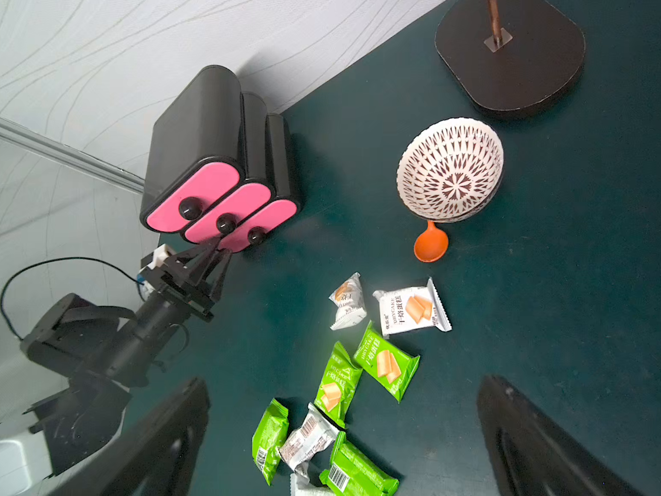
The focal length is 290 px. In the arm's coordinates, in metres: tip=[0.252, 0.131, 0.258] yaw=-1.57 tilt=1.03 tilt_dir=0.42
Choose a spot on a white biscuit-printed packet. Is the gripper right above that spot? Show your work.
White biscuit-printed packet: at (412, 309)
Spot straight below the gripper: (478, 386)
Gap right in the picture ≈ -0.055 m
Gap up in the picture ≈ 0.073 m
Picture right, in the arm's axes = (cos(yaw), sin(yaw)) = (cos(-1.57), sin(-1.57)) = (0.001, -1.000)
Picture up, in the arm's axes = (-sin(yaw), cos(yaw)) = (1.000, 0.001)
Move = gap right · picture right + gap up · picture up = -0.055 · (0.001, -1.000) + 0.073 · (1.000, 0.001) = (0.073, 0.055) m
Target = tip + move = (0.252, 0.131) + (0.073, 0.055) = (0.325, 0.186) m
Length of the move = √(0.073² + 0.055²) = 0.091 m
Lined up (within 0.02 m)? 0.091 ≥ 0.02, so no
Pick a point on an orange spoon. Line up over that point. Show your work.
Orange spoon: at (432, 242)
Spot straight below the gripper: (478, 386)
Gap right in the picture ≈ -0.024 m
Gap up in the picture ≈ 0.148 m
Picture right, in the arm's axes = (cos(yaw), sin(yaw)) = (cos(-1.57), sin(-1.57)) = (0.001, -1.000)
Picture up, in the arm's axes = (-sin(yaw), cos(yaw)) = (1.000, 0.001)
Move = gap right · picture right + gap up · picture up = -0.024 · (0.001, -1.000) + 0.148 · (1.000, 0.001) = (0.148, 0.024) m
Target = tip + move = (0.252, 0.131) + (0.148, 0.024) = (0.400, 0.155) m
Length of the move = √(0.148² + 0.024²) = 0.150 m
Lined up before moving (within 0.02 m)? 0.150 ≥ 0.02, so no
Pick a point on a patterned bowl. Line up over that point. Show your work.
Patterned bowl: at (449, 172)
Spot straight below the gripper: (478, 386)
Gap right in the picture ≈ 0.012 m (as if seen from straight overhead; perspective puts the point's pixel left of the landing spot)
Gap up in the picture ≈ 0.222 m
Picture right, in the arm's axes = (cos(yaw), sin(yaw)) = (cos(-1.57), sin(-1.57)) = (0.001, -1.000)
Picture up, in the arm's axes = (-sin(yaw), cos(yaw)) = (1.000, 0.001)
Move = gap right · picture right + gap up · picture up = 0.012 · (0.001, -1.000) + 0.222 · (1.000, 0.001) = (0.222, -0.012) m
Target = tip + move = (0.252, 0.131) + (0.222, -0.012) = (0.474, 0.119) m
Length of the move = √(0.222² + (-0.012)²) = 0.222 m
Lined up before moving (within 0.02 m)? 0.222 ≥ 0.02, so no
